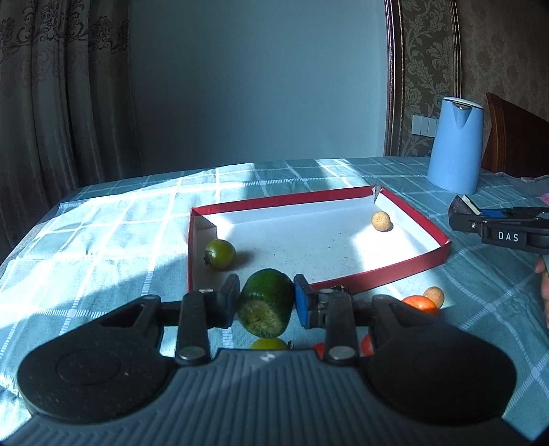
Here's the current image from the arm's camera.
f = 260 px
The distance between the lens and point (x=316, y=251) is 321mm.
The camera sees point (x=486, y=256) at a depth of 278mm.
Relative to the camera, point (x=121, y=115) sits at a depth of 1055mm.
